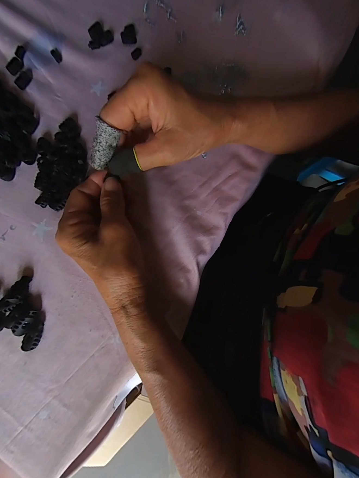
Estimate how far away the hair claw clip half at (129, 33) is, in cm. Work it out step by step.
Edge pixels: (129, 24), (129, 45)
Real size ≈ 3.1 cm
Size in the image = 45 - 24 = 21 px
Focal length ≈ 190 px
Distance = focal length × real size / size in the image = 190 × 3.1 / 21 = 28.0 cm
